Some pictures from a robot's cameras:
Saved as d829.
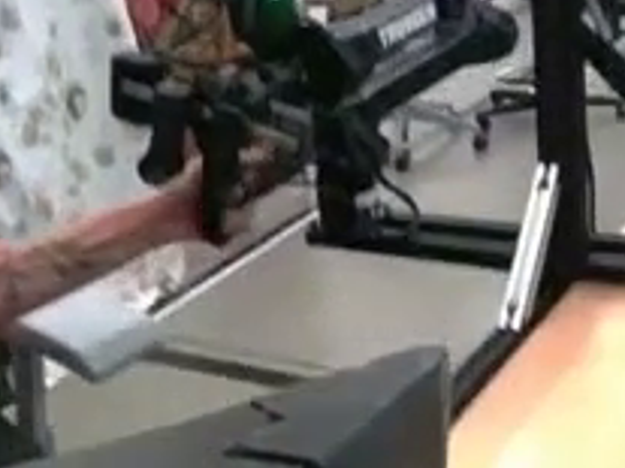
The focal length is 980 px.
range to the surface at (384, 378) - 10 cm.
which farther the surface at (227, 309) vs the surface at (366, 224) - The surface at (227, 309).
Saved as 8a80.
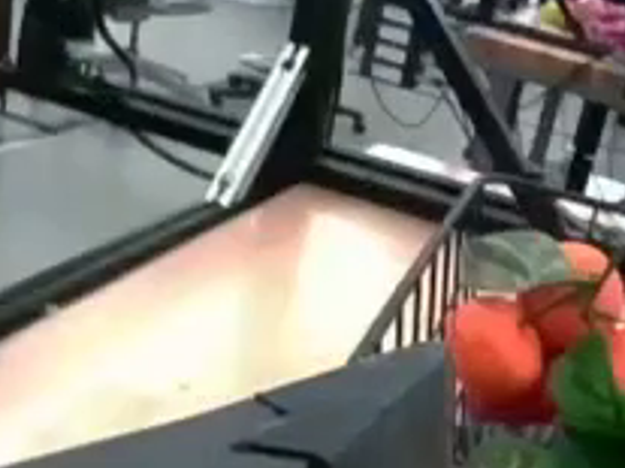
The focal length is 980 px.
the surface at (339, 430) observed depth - 8 cm.
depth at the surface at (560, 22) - 201 cm.
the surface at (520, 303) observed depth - 40 cm.
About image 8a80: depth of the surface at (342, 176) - 83 cm.
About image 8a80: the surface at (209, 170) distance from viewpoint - 86 cm.
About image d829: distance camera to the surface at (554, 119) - 79 cm.
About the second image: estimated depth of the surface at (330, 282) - 66 cm.
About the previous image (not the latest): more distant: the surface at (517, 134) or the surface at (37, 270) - The surface at (517, 134).
